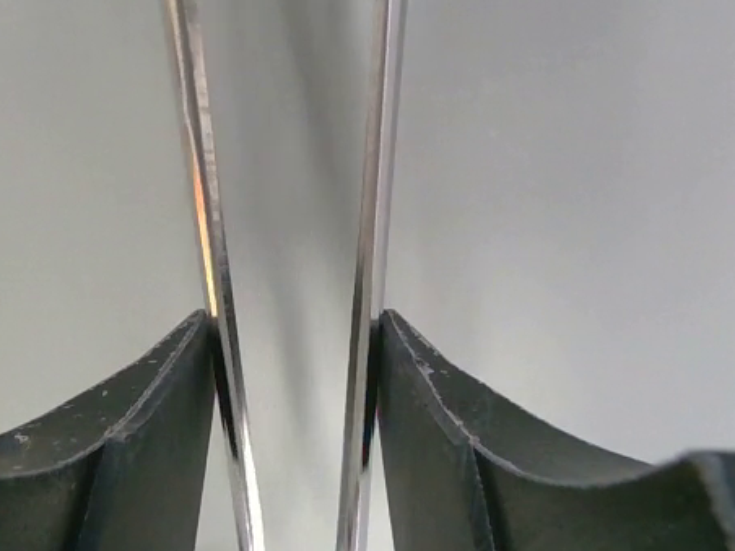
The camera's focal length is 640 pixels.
**Tell me the distance from the viewpoint to pixel (329,124). [mm]**
162 mm.

**What is the Euclidean distance between pixel (329,124) and pixel (117,264) (mm)?**
71 mm.

**Is pixel (539,290) less than 300 mm from the camera?**
Yes.

**What depth would a depth sensor at the camera report for pixel (59,134) (mm)?**
159 mm.

**Compute the depth of pixel (210,33) in camera coordinates. [mm]**
151 mm.

**What distance is there between pixel (467,130) and pixel (539,290) (mm)?**
50 mm.

**Estimate depth: pixel (145,254). [mm]**
173 mm.

